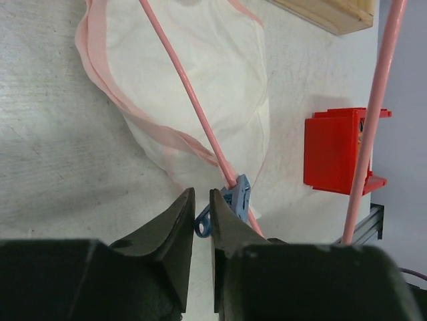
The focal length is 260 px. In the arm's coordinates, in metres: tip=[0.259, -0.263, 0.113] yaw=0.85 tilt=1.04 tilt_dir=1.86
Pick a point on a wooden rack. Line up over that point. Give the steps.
Wooden rack: pixel (333, 13)
Spot straight below the gripper: (130, 177)
Offset right in the image: about 0.267 m
Offset up in the image: about 0.205 m
Image right, in the arm's axes = (cos(yaw), sin(yaw)) = (cos(0.85), sin(0.85)) = (0.660, 0.751)
Image up, in the arm's axes = (-sin(yaw), cos(yaw)) = (-0.751, 0.660)
Move = offset right * image right + offset up * image up = 0.267 * (0.660, 0.751) + 0.205 * (-0.751, 0.660) = (0.022, 0.336) m
Goal = tip + move = (0.259, -0.263) + (0.022, 0.336) = (0.281, 0.073) m
Distance to move = sqrt(0.022^2 + 0.336^2) = 0.337 m
Already lined up (within 0.02 m)? 0.337 >= 0.02, so no
